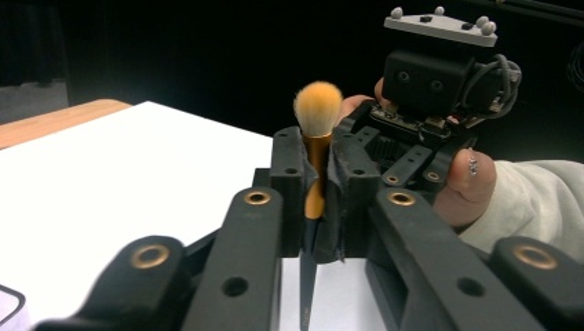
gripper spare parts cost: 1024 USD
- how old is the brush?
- can't tell from the photo
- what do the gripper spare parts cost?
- 1024 USD
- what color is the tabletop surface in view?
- mostly white, with a wood-colored edge
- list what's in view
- brush, black grippers, a hand, light sleeve, white tabletop
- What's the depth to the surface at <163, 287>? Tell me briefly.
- Depth: 4.9 cm.
